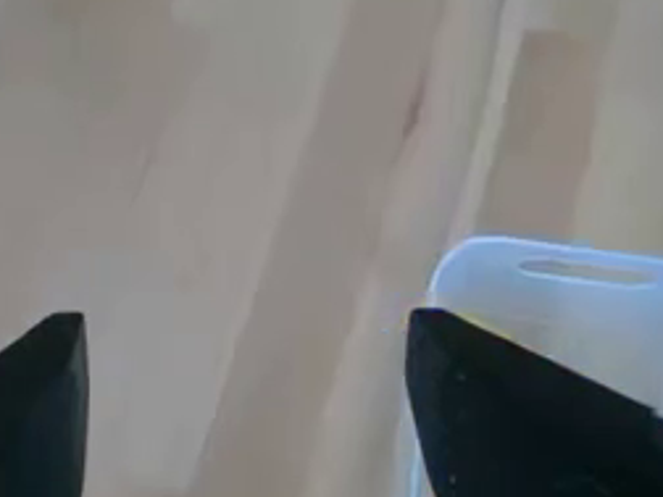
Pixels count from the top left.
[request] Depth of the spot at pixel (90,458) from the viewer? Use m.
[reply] 0.392 meters
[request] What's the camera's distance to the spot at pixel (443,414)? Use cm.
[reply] 10.0 centimeters
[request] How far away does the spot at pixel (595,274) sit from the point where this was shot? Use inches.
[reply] 15.8 inches
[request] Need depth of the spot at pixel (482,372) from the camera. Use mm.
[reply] 92 millimeters
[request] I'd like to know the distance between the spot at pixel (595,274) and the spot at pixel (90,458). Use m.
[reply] 0.241 meters
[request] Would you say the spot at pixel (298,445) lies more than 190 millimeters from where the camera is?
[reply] yes
